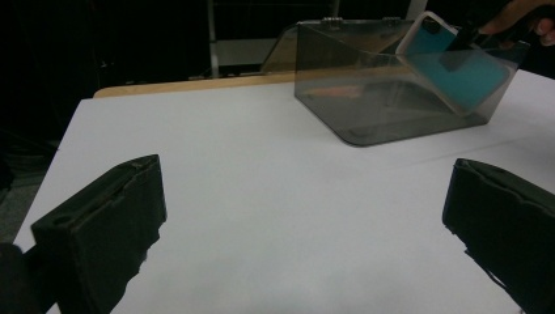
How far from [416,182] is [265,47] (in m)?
1.702

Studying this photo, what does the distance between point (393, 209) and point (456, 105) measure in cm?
17.8

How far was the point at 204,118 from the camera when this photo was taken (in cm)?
35.0

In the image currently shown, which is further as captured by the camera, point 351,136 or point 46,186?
point 351,136

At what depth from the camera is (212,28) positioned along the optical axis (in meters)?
1.569

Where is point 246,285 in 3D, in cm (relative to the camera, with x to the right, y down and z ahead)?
(-1.9, 7.9, 17.3)

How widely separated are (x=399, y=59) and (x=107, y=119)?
0.327 m

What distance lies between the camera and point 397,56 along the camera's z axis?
25.6cm

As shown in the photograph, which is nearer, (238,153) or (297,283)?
(297,283)

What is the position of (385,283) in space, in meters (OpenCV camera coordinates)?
(0.068, 0.079, 0.178)

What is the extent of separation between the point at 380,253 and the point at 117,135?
0.287 m

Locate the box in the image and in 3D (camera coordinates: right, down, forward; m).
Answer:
(365,98), at (0.086, -0.057, 0.277)

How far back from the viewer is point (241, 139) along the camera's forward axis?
313 mm

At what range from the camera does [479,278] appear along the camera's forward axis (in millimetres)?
184

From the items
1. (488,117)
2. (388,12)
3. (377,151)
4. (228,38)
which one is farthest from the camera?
(388,12)

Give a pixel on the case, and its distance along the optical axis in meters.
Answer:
(458, 68), 0.293 meters

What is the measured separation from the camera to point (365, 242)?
0.669 feet

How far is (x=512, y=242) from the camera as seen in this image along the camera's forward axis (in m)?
0.064

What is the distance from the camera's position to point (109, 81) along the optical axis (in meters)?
1.578
